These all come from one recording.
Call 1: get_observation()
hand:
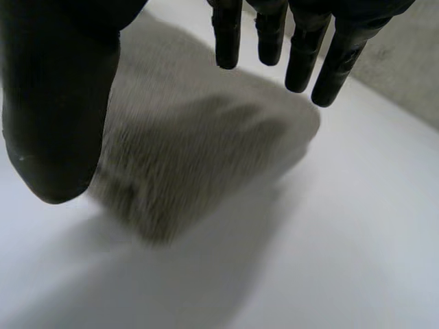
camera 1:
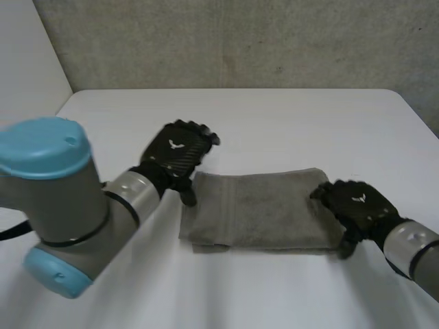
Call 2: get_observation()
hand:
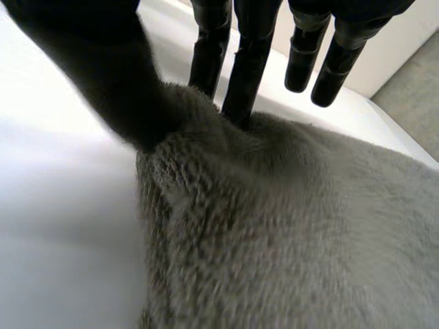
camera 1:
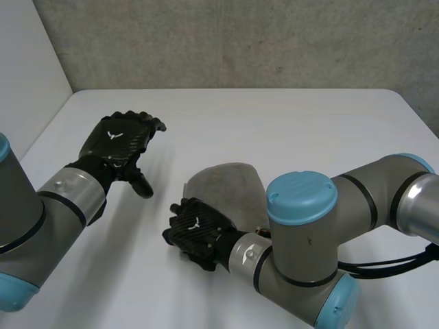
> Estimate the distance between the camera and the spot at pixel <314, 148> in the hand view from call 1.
15.7 in
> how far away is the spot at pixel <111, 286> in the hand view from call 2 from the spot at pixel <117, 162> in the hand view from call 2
3.7 in
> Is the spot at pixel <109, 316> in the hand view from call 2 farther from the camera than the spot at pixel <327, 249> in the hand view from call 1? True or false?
False
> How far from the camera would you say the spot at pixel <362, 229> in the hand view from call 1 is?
13.0 in
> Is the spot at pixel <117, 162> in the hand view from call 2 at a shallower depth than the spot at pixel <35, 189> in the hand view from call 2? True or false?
False
